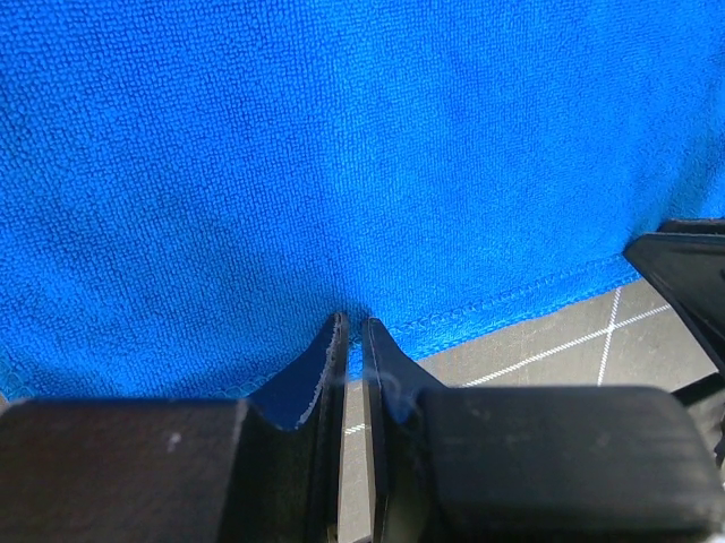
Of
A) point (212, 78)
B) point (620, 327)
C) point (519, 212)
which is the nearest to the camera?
point (212, 78)

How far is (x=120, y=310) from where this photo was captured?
0.393 ft

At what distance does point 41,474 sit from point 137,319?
0.100 meters

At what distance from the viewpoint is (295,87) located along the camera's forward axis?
113 millimetres

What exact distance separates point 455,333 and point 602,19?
113 millimetres

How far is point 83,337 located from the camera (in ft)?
0.391

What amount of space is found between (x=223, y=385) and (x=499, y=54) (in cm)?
13.2

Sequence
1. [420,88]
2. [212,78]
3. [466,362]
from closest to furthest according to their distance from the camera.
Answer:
[212,78]
[420,88]
[466,362]

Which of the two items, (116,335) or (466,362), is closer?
(116,335)

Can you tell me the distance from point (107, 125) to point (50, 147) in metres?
0.013

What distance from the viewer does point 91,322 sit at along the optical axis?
4.64 inches

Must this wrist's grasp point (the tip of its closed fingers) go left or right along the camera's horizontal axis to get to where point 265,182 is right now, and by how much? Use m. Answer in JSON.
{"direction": "left", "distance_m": 0.023}

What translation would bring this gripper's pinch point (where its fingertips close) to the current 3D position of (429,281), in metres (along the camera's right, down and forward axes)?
(0.026, -0.016, 0.006)

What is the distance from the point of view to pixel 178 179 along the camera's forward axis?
11.2cm

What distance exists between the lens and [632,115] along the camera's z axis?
0.159 m

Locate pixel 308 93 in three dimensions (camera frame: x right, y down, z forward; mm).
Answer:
(-14, -47, 115)

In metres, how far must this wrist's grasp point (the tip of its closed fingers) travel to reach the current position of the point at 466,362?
0.060

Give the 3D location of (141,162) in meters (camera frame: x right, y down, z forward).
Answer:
(-0.054, -0.027, 0.107)

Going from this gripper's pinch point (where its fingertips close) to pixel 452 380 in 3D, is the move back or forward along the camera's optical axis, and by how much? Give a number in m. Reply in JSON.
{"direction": "forward", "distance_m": 0.036}

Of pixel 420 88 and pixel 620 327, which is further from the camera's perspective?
pixel 620 327

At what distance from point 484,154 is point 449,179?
0.56 inches

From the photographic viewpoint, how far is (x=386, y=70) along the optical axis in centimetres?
12.0

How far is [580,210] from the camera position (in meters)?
0.168

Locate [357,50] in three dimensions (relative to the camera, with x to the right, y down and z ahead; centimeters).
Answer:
(-0.2, -5.8, 11.5)

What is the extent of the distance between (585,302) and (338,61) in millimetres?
151

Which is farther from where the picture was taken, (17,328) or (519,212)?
(519,212)

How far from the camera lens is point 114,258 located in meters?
0.114
